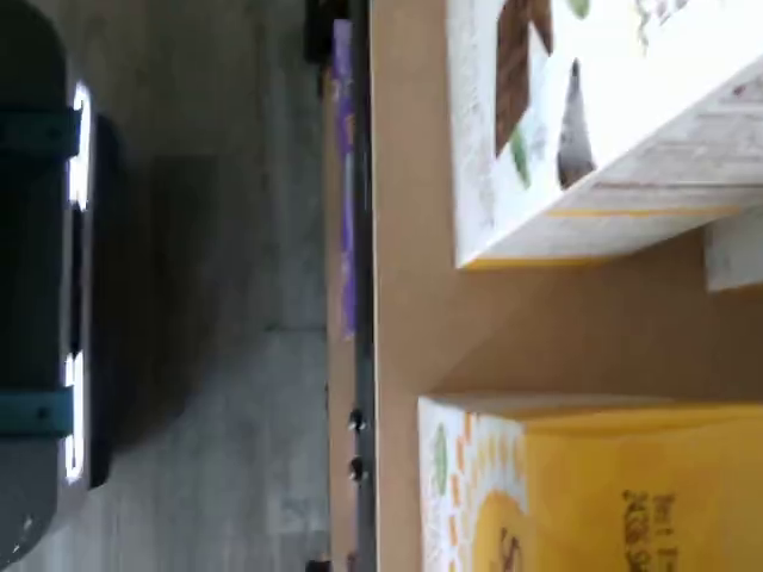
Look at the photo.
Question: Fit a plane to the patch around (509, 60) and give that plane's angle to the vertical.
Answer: ~0 deg.

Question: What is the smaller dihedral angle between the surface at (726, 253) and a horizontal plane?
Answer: ~88 deg.

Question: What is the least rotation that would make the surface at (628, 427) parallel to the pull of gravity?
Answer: ~32 deg.

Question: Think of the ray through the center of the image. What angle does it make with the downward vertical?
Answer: ~9 deg.

